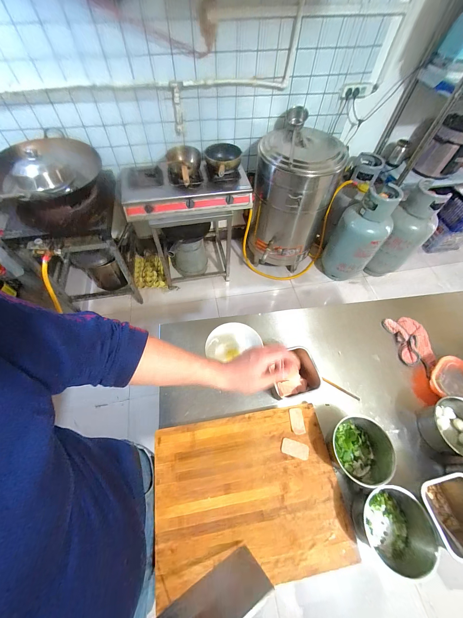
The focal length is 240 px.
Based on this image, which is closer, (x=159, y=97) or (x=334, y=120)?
(x=159, y=97)

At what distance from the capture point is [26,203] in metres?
1.105

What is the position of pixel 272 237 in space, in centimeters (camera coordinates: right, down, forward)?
(29.6, -50.9, 170.6)

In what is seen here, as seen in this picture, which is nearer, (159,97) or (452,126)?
(159,97)

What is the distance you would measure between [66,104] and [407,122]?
78.43 inches

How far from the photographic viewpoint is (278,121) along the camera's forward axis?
1438 mm

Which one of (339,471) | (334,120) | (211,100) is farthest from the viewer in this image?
(334,120)

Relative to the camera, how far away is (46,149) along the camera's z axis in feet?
3.938

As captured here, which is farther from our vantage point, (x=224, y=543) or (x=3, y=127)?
(x=3, y=127)

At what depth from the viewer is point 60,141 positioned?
3.967ft

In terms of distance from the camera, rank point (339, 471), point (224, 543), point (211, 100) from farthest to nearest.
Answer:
point (211, 100) > point (339, 471) > point (224, 543)

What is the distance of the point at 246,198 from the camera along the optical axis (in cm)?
136.1

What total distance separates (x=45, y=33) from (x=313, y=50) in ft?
3.885

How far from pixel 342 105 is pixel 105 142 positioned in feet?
4.502

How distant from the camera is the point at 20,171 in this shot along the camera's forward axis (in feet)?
3.396

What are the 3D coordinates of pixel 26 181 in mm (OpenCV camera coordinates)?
(-900, -562, 1051)

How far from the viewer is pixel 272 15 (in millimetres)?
1014

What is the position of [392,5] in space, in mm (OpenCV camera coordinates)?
(754, -1422, 1120)

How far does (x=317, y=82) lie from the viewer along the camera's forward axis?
4.252 ft

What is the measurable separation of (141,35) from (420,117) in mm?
1674

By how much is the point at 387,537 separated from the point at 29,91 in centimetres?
201.4

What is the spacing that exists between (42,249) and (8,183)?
0.306 metres

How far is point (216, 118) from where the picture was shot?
1.371 meters
